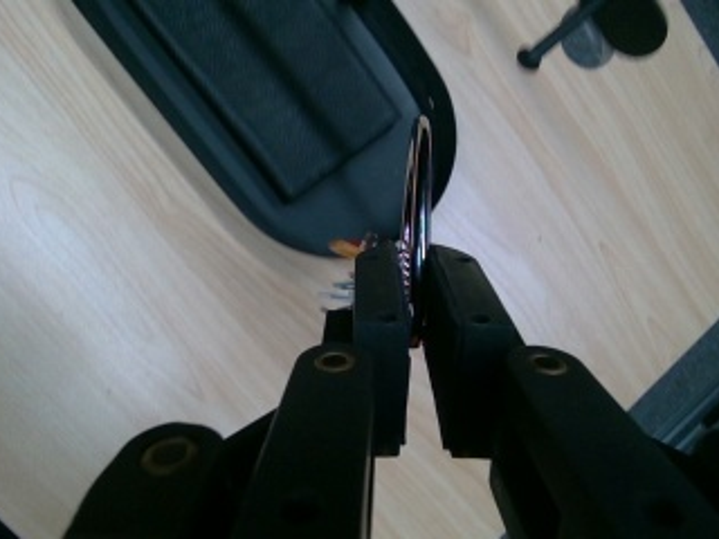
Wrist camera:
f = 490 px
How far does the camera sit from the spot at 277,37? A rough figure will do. 30 centimetres, roughly.
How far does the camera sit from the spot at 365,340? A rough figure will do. 8 centimetres, roughly.
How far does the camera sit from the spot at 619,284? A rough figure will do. 38 centimetres, roughly.
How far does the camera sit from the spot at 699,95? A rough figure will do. 39 centimetres, roughly.
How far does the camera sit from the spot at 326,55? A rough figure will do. 31 centimetres, roughly.
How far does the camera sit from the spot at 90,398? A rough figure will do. 31 centimetres, roughly.
